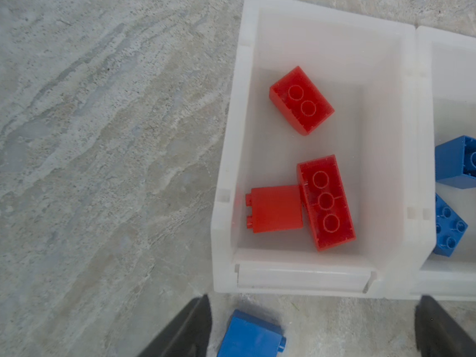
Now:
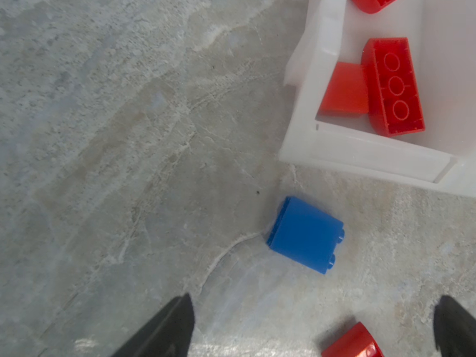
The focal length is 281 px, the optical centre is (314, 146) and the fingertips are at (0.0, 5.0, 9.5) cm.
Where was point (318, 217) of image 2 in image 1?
[257, 332]
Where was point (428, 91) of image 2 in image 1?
[366, 193]
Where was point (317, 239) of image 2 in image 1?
[256, 352]
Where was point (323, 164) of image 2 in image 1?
[252, 290]
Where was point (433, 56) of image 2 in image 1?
[366, 162]
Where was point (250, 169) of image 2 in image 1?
[202, 290]
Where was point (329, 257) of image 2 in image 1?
out of view
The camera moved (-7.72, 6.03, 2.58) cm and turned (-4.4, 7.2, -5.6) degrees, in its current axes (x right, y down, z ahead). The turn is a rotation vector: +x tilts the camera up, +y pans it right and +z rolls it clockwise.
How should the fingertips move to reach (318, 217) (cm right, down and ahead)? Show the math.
In image 1: (257, 332)
Lens distortion: small
With the camera's turn undone = (257, 332) rotated by (4.4, -7.2, 5.6) degrees = (206, 301)
Parallax in x = 206 - 318 = -112 px
Pixels from centre = 206 - 314 = -108 px
Depth = (focal length × move right - pixels from centre × move ahead) / parallax = (281 × (-7.72) - (-108) × 2.58) / (-112) = (-2169.32 - (-278.64)) / (-112) = -1890.68 / (-112) = 16.9 cm
Right of the camera ≈ 0.2 cm
Down from the camera ≈ 4.0 cm
From the fingertips = (right, down, depth) - fingertips = (0.2, 4.0, 16.9) - (0.0, 5.0, 9.5) = (0.2, -1.0, 7.4) cm
Between the fingers? no
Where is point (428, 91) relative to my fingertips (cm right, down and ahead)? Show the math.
In image 1: (366, 193)
Lens distortion: small
With the camera's turn undone = (366, 193) rotated by (4.4, -7.2, 5.6) degrees = (326, 174)
Parallax in x = 326 - 428 = -102 px
Pixels from centre = 326 - 314 = 12 px
Depth = (focal length × move right - pixels from centre × move ahead) / parallax = (281 × (-7.72) - 12 × 2.58) / (-102) = (-2169.32 - 30.96) / (-102) = -2200.28 / (-102) = 21.6 cm
Right of the camera ≈ 8.8 cm
Down from the camera ≈ -4.0 cm
From the fingertips = (right, down, depth) - fingertips = (8.8, -4.0, 21.6) - (0.0, 5.0, 9.5) = (8.8, -9.0, 12.1) cm
Between the fingers? no
